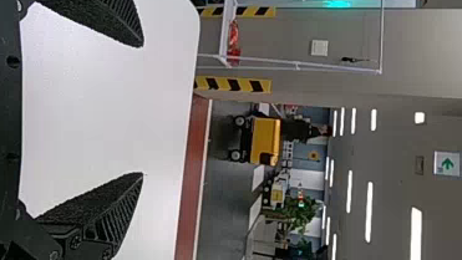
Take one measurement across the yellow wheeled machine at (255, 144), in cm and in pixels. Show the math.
Physical span: about 67.7 cm
Opposite edges: (253, 162), (258, 119)
Span in pixels = sqrt((258 - 253)^2 + (162 - 119)^2) = 43 px
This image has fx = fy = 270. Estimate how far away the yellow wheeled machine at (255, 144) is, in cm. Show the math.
Depth = focal length * physical span / span in pixels = 270 * 67.7 / 43 = 425.1 cm
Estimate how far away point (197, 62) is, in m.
2.30
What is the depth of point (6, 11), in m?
0.10
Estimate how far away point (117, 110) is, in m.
0.39
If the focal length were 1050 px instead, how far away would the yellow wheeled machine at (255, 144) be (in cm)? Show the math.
Depth = focal length * physical span / span in pixels = 1050 * 67.7 / 43 = 1653.1 cm
